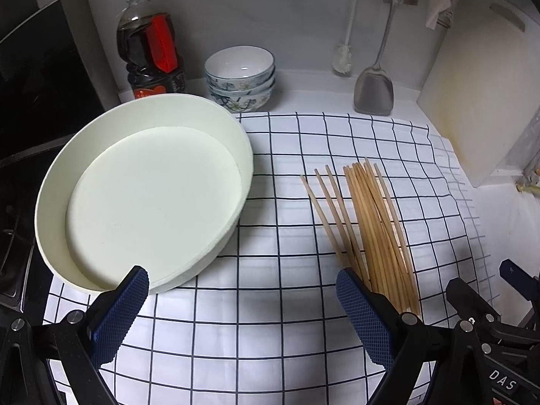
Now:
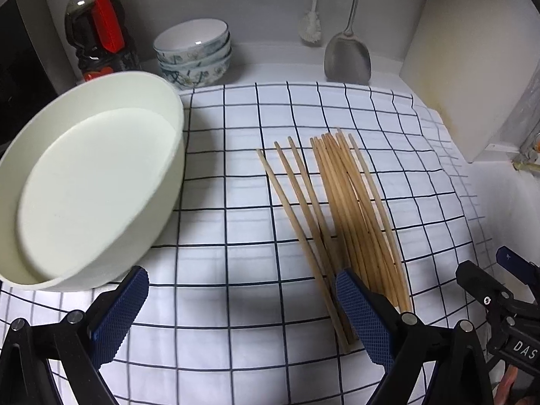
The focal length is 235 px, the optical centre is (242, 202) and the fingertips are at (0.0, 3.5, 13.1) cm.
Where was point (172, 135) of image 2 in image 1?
[227, 157]
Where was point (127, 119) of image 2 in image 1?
[181, 137]
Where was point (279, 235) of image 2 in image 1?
[320, 249]
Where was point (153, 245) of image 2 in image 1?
[218, 255]
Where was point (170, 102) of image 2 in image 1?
[228, 127]
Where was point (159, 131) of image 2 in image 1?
[213, 152]
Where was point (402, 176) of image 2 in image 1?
[416, 201]
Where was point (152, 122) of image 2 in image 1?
[205, 142]
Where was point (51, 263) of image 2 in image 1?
[111, 269]
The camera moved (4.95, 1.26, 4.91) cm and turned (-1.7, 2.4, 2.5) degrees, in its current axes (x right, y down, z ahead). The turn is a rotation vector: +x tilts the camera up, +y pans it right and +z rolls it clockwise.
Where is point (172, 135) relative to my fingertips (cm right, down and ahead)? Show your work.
Match in image 1: (227, 157)
Lens distortion: too large to triangulate
Estimated depth ~ 26.3 cm
Right of the camera ~ -8.4 cm
Down from the camera ~ -8.0 cm
Offset = (right, down, depth) - fingertips = (-8.4, -8.0, 26.3) - (0.0, 3.5, 13.1) = (-8.4, -11.5, 13.2) cm
Between the fingers? no
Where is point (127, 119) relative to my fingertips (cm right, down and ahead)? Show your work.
Match in image 1: (181, 137)
Lens distortion: too large to triangulate
Estimated depth ~ 28.4 cm
Right of the camera ~ -16.1 cm
Down from the camera ~ -11.6 cm
Offset = (right, down, depth) - fingertips = (-16.1, -11.6, 28.4) - (0.0, 3.5, 13.1) = (-16.1, -15.1, 15.3) cm
Between the fingers? no
